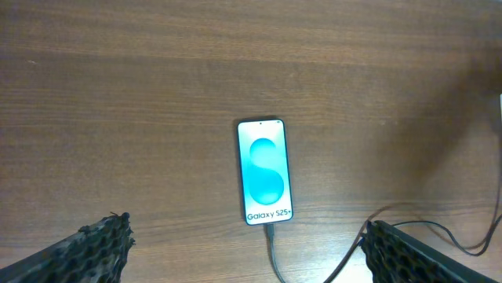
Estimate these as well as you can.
the smartphone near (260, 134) forward offset from the gripper tips along the gripper's pointing direction: 29 cm.
left or right from the jaws to the smartphone: Right.
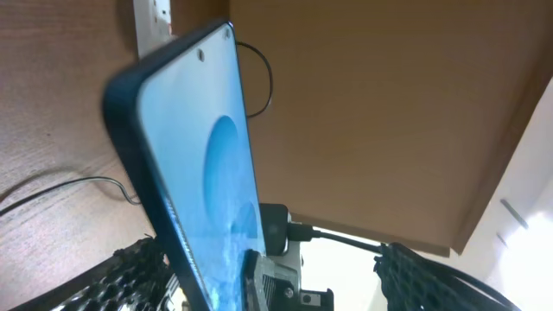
left or right from the jaws to the phone: Left.
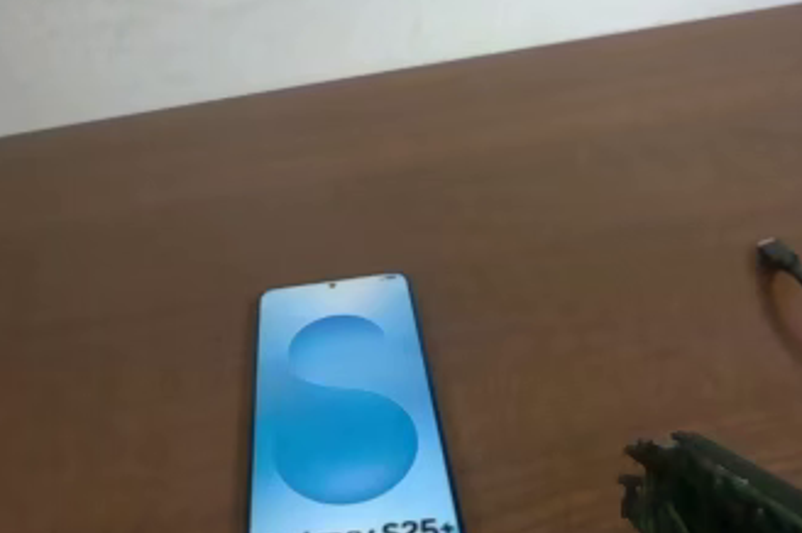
left or right from the jaws to the smartphone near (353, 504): Right.
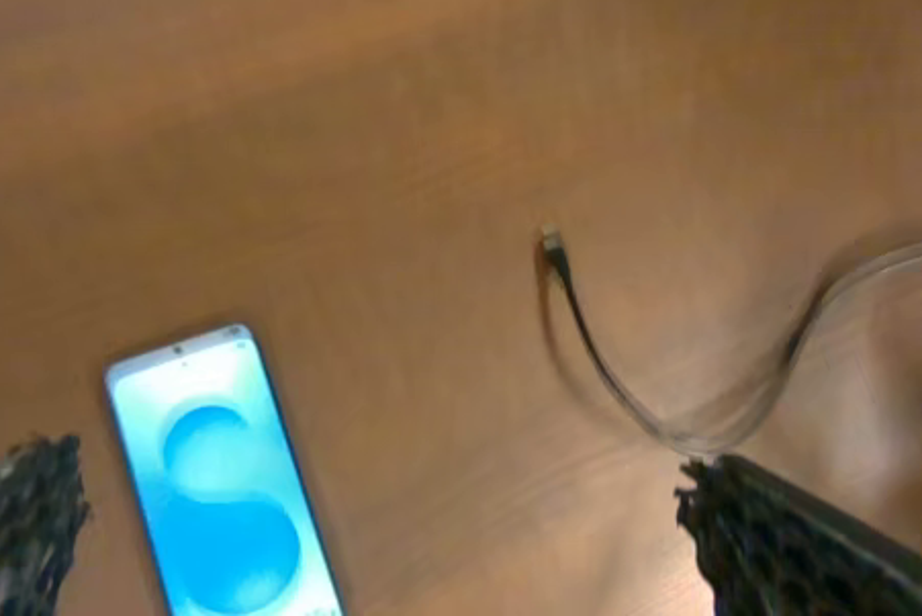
left or right from the jaws to the smartphone: Left.
